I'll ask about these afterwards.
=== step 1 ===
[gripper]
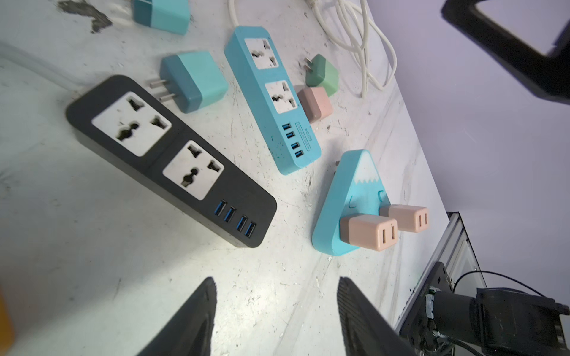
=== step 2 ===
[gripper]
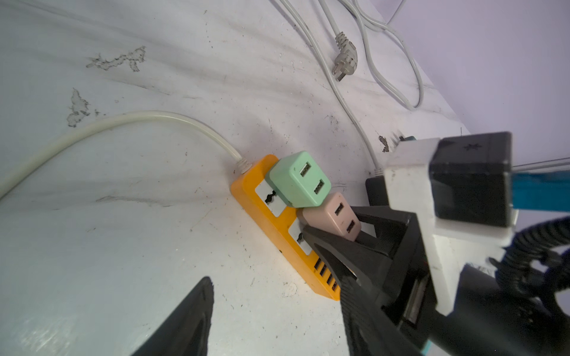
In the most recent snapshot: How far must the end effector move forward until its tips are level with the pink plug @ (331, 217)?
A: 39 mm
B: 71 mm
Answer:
B
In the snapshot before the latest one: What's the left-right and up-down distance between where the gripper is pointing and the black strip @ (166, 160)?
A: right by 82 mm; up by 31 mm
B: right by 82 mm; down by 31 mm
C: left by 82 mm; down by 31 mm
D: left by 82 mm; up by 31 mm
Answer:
D
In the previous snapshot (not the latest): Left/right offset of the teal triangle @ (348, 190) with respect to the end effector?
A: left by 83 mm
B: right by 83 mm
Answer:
B
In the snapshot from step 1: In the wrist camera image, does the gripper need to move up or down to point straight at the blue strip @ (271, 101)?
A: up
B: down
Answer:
A
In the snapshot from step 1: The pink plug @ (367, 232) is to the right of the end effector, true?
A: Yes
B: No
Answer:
A
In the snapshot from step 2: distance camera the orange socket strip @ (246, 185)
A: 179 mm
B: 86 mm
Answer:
A
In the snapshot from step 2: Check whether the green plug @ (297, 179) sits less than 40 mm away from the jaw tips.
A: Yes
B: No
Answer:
B
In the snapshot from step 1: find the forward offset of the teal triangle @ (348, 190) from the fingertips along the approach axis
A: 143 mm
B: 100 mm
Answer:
A
